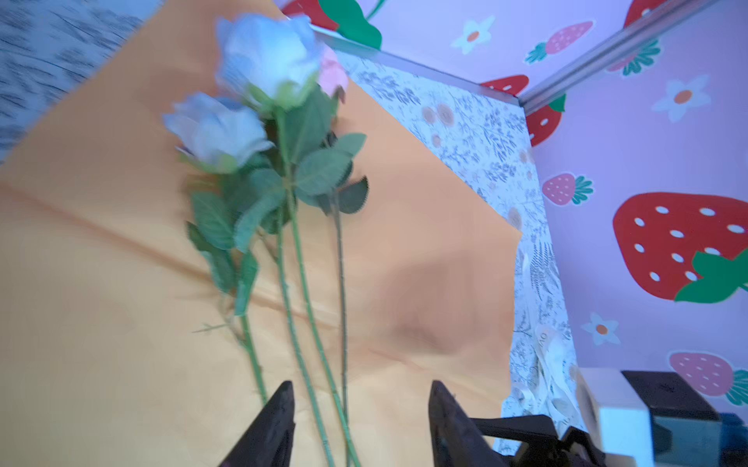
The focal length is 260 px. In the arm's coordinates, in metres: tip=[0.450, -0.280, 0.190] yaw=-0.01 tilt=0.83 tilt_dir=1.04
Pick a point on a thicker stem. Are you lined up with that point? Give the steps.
Thicker stem: pixel (279, 115)
Going straight down, the gripper lands at: (269, 342)
Offset right in the picture ≈ -0.019 m (measured parallel to the ground, though from here the point appears right of the landing spot)
Offset up in the picture ≈ 0.174 m
Picture right, in the arm's axes = (cos(yaw), sin(yaw)) = (cos(-0.01), sin(-0.01)) = (1.000, -0.010)
Picture up, in the arm's axes = (-sin(yaw), cos(yaw)) = (0.010, 1.000)
Move = offset right × picture right + offset up × picture up = -0.019 × (1.000, -0.010) + 0.174 × (0.010, 1.000) = (-0.017, 0.174) m
Goal = tip + move = (0.450, -0.280) + (-0.017, 0.174) = (0.433, -0.106) m
Distance to move = √((-0.017)² + 0.174²) = 0.175 m
Lined up (within 0.02 m)? 0.175 ≥ 0.02, so no
